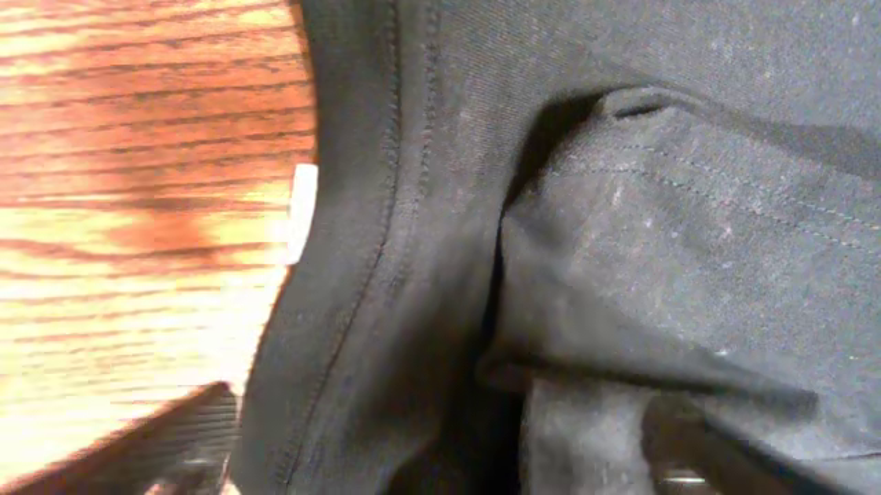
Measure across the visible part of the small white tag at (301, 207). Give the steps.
True size ≈ 2.7 cm
Opposite edges: (293, 263), (308, 164)
Size in pixels = √((308 - 293)² + (263 - 164)²) = 100 px
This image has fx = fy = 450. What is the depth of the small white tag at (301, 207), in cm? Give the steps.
Depth = focal length × true size / size in pixels = 450 × 2.7 / 100 = 12.2 cm
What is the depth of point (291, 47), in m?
0.100
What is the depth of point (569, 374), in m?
0.146
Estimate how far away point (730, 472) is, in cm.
6.5
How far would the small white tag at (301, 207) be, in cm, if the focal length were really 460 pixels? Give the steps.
Depth = focal length × true size / size in pixels = 460 × 2.7 / 100 = 12.4 cm
